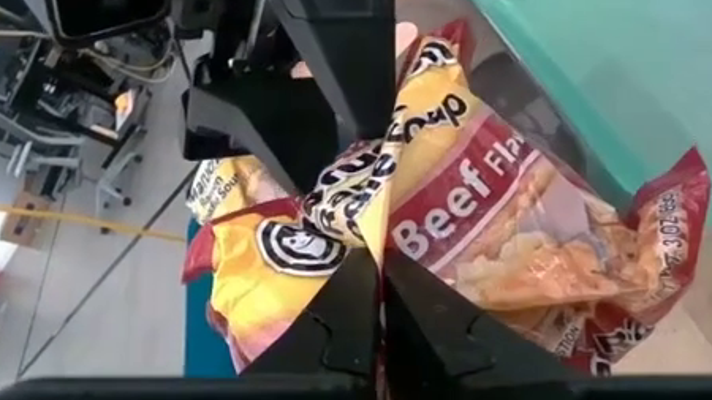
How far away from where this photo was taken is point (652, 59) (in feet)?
0.887

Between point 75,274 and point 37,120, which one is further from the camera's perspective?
point 75,274

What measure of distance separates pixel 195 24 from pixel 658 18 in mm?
238

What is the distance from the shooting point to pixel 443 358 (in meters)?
0.064

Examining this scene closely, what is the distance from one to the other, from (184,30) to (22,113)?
4.107 meters

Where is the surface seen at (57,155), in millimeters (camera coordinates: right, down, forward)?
(-2261, -333, 3708)

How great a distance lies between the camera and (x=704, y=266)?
0.224m

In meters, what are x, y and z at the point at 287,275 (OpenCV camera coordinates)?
(-0.016, 0.017, 0.115)

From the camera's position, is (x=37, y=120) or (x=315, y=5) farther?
(x=37, y=120)

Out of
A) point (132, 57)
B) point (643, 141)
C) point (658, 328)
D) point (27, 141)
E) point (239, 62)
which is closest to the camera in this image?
point (239, 62)

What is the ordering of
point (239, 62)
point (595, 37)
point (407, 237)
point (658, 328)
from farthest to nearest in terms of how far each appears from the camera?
point (595, 37)
point (658, 328)
point (239, 62)
point (407, 237)

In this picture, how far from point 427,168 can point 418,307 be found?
5.3cm

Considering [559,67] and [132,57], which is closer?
[559,67]

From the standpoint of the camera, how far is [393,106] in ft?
0.450

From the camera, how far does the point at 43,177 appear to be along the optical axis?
3740 millimetres

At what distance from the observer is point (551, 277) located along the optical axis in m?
0.116

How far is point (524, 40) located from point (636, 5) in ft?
0.221

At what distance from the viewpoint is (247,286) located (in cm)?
11.9

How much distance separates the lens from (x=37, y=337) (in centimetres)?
428.0

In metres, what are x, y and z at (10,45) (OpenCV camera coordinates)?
(-2.656, -1.187, 3.680)

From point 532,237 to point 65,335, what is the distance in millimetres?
4352

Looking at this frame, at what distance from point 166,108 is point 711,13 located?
153.87 inches

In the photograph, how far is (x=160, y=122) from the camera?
12.347 ft
